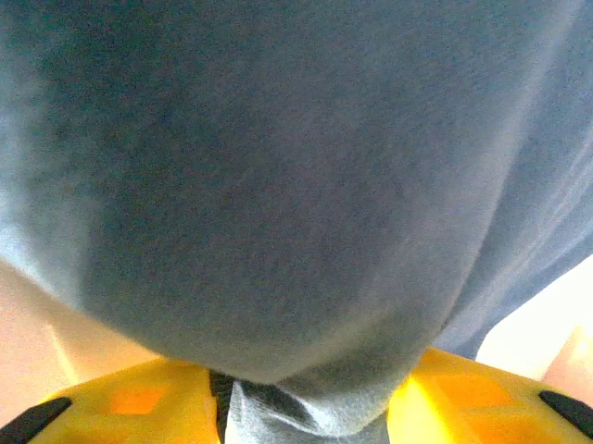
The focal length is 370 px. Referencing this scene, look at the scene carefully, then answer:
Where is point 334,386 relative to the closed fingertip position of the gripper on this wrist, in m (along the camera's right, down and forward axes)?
(0.006, 0.000, -0.016)

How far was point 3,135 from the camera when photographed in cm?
5.0

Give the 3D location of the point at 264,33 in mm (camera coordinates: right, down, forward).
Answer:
(-5, -29, 56)

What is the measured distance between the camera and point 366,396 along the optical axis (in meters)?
0.078

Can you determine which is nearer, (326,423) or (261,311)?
(261,311)

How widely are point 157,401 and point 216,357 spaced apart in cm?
1.2

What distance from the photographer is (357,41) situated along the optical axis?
0.061 metres

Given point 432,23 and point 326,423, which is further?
point 326,423

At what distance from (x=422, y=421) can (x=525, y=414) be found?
1.6 cm

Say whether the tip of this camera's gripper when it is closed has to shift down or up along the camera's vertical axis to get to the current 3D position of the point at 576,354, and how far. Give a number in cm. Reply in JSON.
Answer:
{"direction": "down", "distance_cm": 13.2}

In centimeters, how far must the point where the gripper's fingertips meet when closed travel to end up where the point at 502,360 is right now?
29.4

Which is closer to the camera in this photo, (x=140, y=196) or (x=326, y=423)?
(x=140, y=196)

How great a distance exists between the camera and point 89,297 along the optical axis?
0.062 m

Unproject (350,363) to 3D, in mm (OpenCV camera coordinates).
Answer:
(11, 30, 75)

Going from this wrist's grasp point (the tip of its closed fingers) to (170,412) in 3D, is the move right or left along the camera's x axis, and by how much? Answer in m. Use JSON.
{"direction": "left", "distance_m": 0.022}

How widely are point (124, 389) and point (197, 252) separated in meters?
0.033

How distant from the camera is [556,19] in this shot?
68mm

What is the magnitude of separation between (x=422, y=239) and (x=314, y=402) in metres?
0.044

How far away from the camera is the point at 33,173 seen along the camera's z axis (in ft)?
0.177

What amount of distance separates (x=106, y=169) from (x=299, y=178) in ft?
0.100

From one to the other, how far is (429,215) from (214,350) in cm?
4.8

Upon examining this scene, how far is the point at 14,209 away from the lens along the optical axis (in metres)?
0.056

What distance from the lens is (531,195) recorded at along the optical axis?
90 mm

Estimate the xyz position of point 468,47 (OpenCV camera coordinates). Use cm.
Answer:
(3.0, -3.1, 6.4)

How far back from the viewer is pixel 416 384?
67mm
